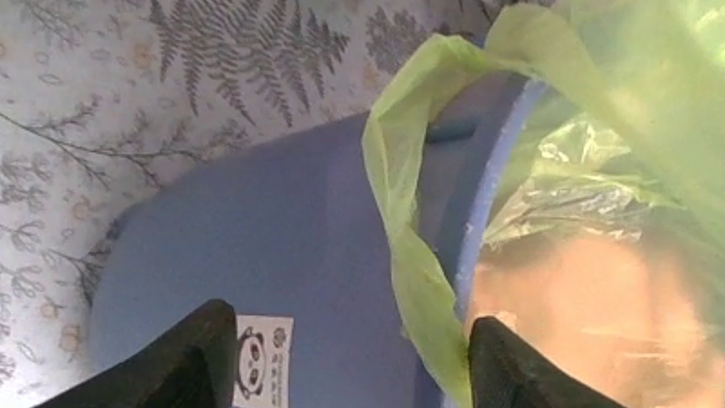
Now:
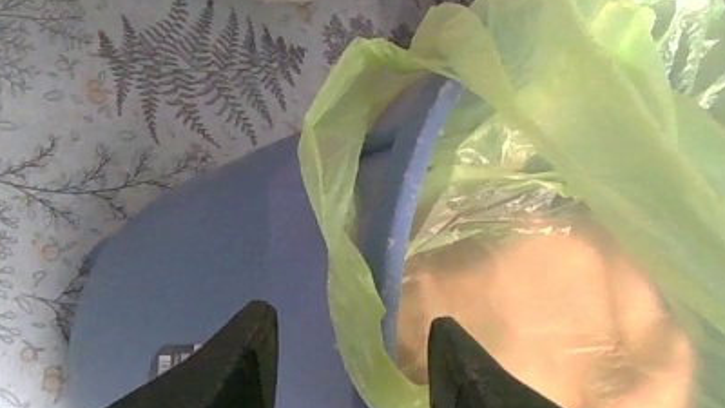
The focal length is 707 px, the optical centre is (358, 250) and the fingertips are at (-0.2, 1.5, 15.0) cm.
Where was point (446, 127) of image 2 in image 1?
[529, 122]
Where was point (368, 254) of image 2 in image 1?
[434, 242]
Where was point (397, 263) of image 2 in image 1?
[472, 250]
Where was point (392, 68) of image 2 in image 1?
[463, 64]
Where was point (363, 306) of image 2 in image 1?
[430, 292]
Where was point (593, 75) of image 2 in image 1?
[697, 80]
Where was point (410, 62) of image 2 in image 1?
[486, 60]
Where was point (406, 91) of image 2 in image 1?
[471, 89]
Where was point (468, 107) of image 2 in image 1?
[548, 106]
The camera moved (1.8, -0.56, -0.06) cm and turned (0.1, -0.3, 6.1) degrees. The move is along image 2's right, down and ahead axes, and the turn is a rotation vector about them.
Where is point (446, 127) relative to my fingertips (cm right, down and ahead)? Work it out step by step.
Match in image 1: (529, 122)
Lens distortion: small
With the camera's turn undone = (529, 122) rotated by (-0.1, 0.3, -6.1) degrees = (518, 105)
Parallax in x = 518 − 446 = 72 px
Pixels from centre = 518 − 358 = 160 px
Depth = (focal length × move right − pixels from centre × move ahead) ÷ parallax = (707 × 1.8 − 160 × (-0.06)) ÷ 72 = (1272.6 − (-9.6)) ÷ 72 = 1282.2 ÷ 72 = 17.8 cm
Right of the camera = (x − centre x) × depth ÷ focal length = (446 − 358) × 17.8 ÷ 707 = 2.2 cm
Down from the camera = (y − centre y) × depth ÷ focal length = (127 − 250) × 17.8 ÷ 707 = -3.1 cm
From the fingertips = (right, down, depth) − fingertips = (2.2, -3.1, 17.8) − (-0.2, 1.5, 15.0) = (2.4, -4.6, 2.8) cm
If I closed now, would that point be between the fingertips? no
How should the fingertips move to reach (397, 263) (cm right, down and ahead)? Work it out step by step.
Match in image 1: (472, 250)
Lens distortion: small
With the camera's turn undone = (472, 250) rotated by (-0.1, 0.3, -6.1) degrees = (475, 239)
Parallax in x = 475 − 397 = 78 px
Pixels from centre = 475 − 358 = 117 px
Depth = (focal length × move right − pixels from centre × move ahead) ÷ parallax = (707 × 1.8 − 117 × (-0.06)) ÷ 78 = (1272.6 − (-7.02)) ÷ 78 = 1279.62 ÷ 78 = 16.4 cm
Right of the camera = (x − centre x) × depth ÷ focal length = (397 − 358) × 16.4 ÷ 707 = 0.9 cm
Down from the camera = (y − centre y) × depth ÷ focal length = (263 − 250) × 16.4 ÷ 707 = 0.3 cm
From the fingertips = (right, down, depth) − fingertips = (0.9, 0.3, 16.4) − (-0.2, 1.5, 15.0) = (1.1, -1.2, 1.4) cm
If I closed now, would that point be between the fingertips? no
